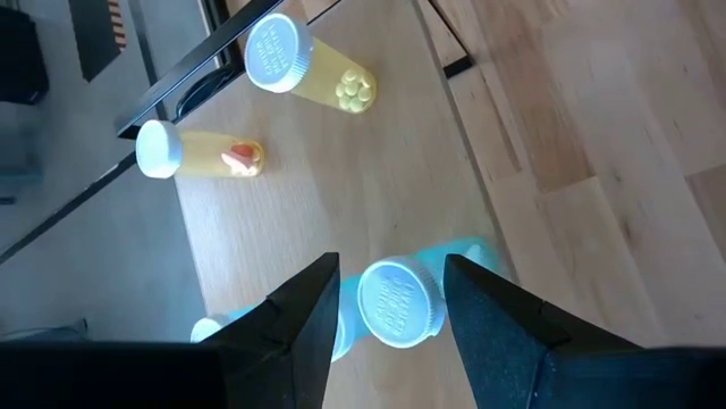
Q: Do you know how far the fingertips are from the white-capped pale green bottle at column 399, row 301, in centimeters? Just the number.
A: 1.1
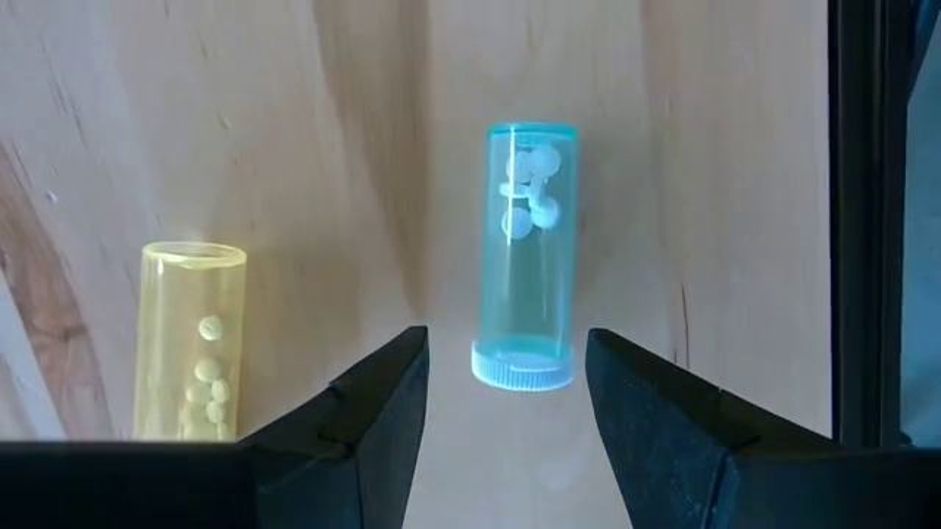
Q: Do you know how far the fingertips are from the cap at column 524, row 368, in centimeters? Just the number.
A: 0.4
